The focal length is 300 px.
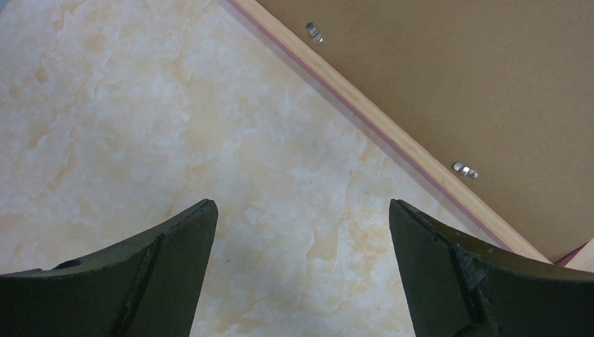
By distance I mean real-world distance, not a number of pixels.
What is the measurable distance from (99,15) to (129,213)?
22.8cm

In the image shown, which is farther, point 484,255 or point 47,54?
point 47,54

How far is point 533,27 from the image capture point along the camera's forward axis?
290 mm

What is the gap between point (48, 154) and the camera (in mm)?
339

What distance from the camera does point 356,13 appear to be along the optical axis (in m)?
0.308

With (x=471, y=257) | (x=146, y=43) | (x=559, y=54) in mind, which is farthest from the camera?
(x=146, y=43)

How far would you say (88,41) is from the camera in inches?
13.43

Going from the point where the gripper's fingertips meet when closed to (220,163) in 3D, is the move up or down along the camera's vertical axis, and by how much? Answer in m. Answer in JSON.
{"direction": "up", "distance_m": 0.025}

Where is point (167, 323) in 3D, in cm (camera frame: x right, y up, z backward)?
(-4.4, -5.0, -9.7)

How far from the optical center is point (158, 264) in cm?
9.1

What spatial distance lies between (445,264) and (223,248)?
0.865 feet

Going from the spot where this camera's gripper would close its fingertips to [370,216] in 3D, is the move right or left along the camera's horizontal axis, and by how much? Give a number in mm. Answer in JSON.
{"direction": "right", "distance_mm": 69}

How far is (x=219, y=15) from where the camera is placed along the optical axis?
328 mm

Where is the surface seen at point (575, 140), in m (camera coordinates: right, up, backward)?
(0.257, 0.026, -0.282)

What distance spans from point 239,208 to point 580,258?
32.7 centimetres

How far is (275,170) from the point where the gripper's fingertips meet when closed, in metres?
0.169

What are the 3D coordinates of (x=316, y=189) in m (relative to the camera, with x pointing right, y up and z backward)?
(0.015, -0.022, -0.310)

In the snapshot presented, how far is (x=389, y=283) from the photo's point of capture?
299mm

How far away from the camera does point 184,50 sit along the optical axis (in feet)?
1.083

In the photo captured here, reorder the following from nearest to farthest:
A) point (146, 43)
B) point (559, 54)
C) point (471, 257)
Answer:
point (471, 257)
point (559, 54)
point (146, 43)

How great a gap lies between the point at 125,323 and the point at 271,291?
0.250 m

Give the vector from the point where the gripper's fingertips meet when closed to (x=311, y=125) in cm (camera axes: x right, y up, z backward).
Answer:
(1.0, 6.4, -16.4)

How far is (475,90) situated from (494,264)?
0.271 m

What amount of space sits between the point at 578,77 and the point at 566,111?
0.034 m

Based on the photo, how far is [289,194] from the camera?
0.312m

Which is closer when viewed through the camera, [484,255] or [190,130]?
[484,255]

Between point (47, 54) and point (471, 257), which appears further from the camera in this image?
point (47, 54)
